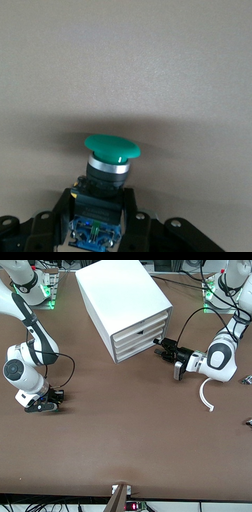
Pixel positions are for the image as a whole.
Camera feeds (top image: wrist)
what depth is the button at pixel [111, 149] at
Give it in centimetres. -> Close to 13.1 cm.
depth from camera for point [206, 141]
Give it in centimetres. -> Somewhere near 15.7 cm.
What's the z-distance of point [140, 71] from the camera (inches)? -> Around 6.0 in.
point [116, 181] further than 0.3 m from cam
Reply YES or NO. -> NO
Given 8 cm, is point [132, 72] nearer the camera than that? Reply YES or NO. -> NO
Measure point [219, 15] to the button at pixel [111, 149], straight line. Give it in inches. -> Approximately 4.8 in.
